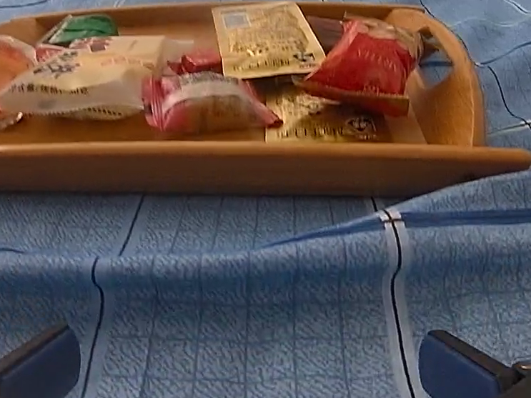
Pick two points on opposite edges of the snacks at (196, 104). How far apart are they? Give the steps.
True size ≈ 5.9 cm
Endpoints: (147, 110), (258, 97)
Size in the image = √((258 − 147)² + (110 − 97)²) = 112 px
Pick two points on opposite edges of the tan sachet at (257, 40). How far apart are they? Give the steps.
True size ≈ 6.6 cm
Endpoints: (217, 45), (316, 35)
Size in the image = √((316 − 217)² + (45 − 35)²) = 100 px
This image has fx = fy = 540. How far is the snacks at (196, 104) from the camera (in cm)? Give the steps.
Distance from the camera = focal length × true size ÷ size in the image = 540 × 5.9 ÷ 112 = 28.4 cm
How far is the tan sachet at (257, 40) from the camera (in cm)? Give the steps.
Distance from the camera = focal length × true size ÷ size in the image = 540 × 6.6 ÷ 100 = 35.6 cm
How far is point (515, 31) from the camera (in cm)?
41.9
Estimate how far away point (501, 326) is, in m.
0.177
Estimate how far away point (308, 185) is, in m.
0.241
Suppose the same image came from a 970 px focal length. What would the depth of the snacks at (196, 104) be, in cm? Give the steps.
Distance from the camera = focal length × true size ÷ size in the image = 970 × 5.9 ÷ 112 = 51.1 cm
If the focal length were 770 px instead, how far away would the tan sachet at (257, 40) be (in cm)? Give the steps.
Distance from the camera = focal length × true size ÷ size in the image = 770 × 6.6 ÷ 100 = 50.8 cm
